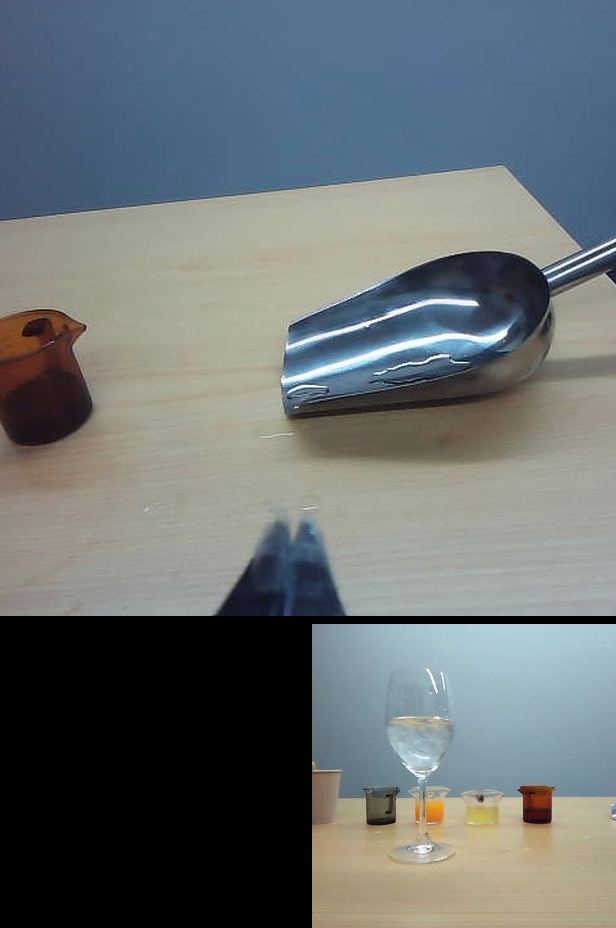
What's the distance to the steel scoop at column 425, row 327 from the camera position, in metres? Number only. 0.36
Camera-to-spot at pixel column 53, row 426 range, in metres? Number only. 0.35
Which is closer: the spot at pixel column 167, row 533, the spot at pixel column 368, row 62? spot at pixel column 167, row 533
For this image, determine the depth of the spot at pixel column 15, row 95. In metres, please. Number only. 1.60
Can you estimate how far the steel scoop at column 425, row 327 is from the spot at pixel column 53, row 426, in metres? Number only. 0.23
For this image, determine the depth of the spot at pixel column 587, row 175. In metres, please. Number only. 1.79
